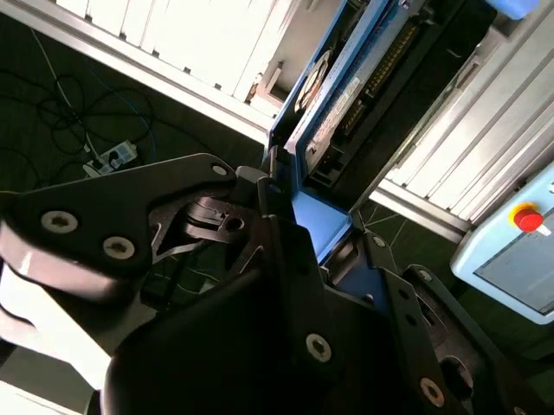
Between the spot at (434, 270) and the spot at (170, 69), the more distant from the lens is the spot at (434, 270).
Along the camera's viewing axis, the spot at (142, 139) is 1.34 metres out.
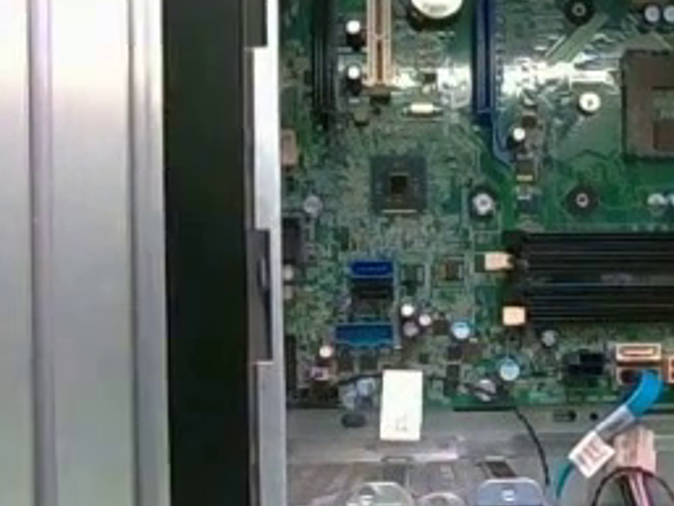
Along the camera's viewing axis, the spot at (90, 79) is 0.44 metres out.
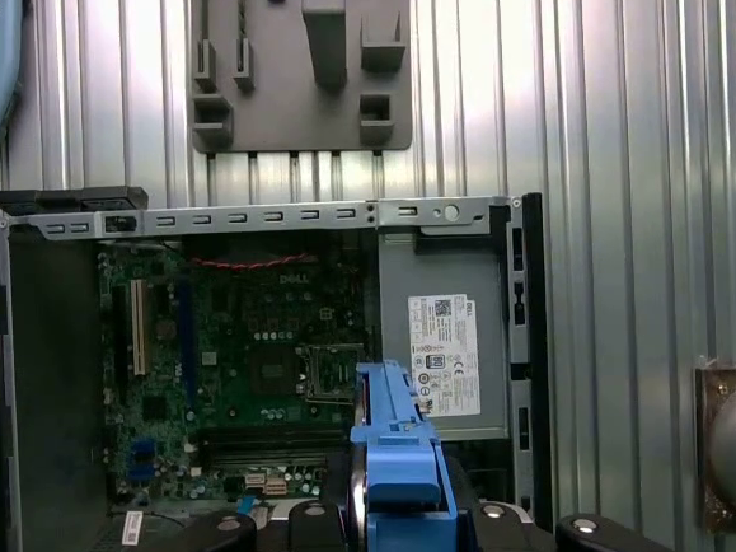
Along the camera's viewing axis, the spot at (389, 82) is 0.48 metres out.
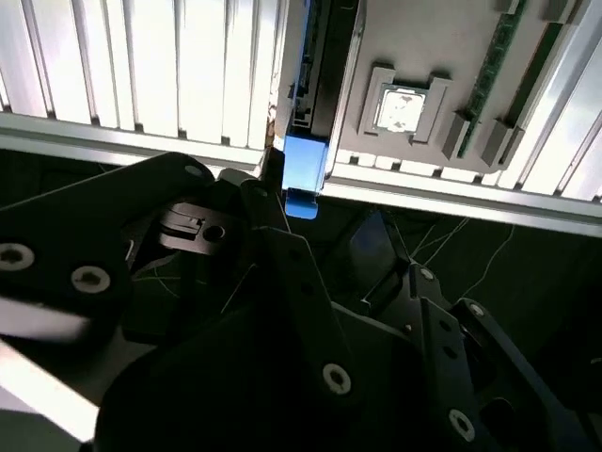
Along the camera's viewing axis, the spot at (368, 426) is 0.07 metres out.
